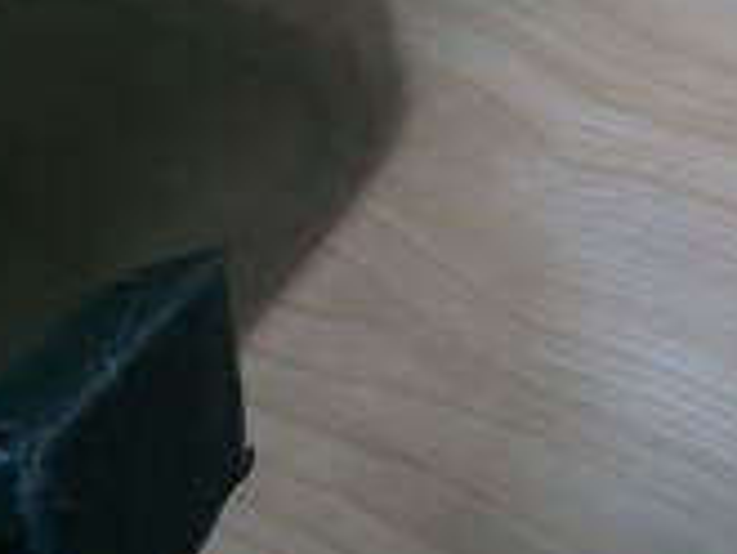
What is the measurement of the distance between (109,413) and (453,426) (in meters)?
0.084

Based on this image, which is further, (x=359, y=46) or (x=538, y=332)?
(x=359, y=46)

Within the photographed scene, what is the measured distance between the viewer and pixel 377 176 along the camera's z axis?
18.6cm

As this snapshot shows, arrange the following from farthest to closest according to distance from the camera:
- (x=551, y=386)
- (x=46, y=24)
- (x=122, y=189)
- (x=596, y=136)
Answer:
(x=46, y=24) > (x=122, y=189) > (x=596, y=136) > (x=551, y=386)

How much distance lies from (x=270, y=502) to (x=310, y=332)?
30 millimetres

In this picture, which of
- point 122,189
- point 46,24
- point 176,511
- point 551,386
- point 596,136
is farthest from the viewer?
point 46,24

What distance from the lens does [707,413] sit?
14.3cm

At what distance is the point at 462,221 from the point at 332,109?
40mm

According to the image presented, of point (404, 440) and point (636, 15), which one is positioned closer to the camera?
point (404, 440)

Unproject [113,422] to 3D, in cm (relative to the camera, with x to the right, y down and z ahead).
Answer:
(-1.9, 1.1, 7.9)

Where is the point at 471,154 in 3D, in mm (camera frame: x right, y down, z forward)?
(20, -23, 183)

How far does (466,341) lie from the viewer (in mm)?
162

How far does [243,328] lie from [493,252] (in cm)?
4.6

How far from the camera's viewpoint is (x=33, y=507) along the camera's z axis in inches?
2.73

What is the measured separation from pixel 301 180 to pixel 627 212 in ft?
0.206

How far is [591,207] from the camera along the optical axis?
16.9cm

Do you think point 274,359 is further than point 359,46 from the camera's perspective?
No

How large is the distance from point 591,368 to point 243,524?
0.060 metres

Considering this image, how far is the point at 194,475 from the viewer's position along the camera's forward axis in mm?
93

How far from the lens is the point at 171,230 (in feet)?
0.629

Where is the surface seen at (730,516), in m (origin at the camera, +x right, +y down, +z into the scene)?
(0.052, 0.035, 0.135)

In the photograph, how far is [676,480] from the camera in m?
0.140

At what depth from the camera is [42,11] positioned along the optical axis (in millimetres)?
238
